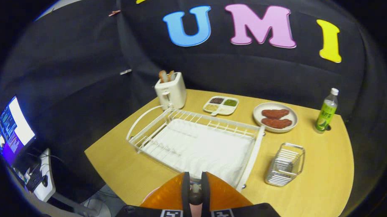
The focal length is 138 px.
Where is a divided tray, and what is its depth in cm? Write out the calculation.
Location: (220, 105)
Endpoints: (204, 106), (237, 106)
Size in the image = 237 - 204 = 33 px
Physical size: about 16.2 cm
Distance from the camera = focal length * physical size / size in the image = 138 * 16.2 / 33 = 67.7 cm
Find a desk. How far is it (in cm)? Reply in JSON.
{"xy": [126, 167], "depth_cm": 41.6}
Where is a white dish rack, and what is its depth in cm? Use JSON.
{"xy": [197, 143], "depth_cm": 47.3}
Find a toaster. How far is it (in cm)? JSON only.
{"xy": [170, 90], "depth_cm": 61.7}
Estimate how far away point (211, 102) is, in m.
0.701
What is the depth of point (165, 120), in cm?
61.4
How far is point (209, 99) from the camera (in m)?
0.762
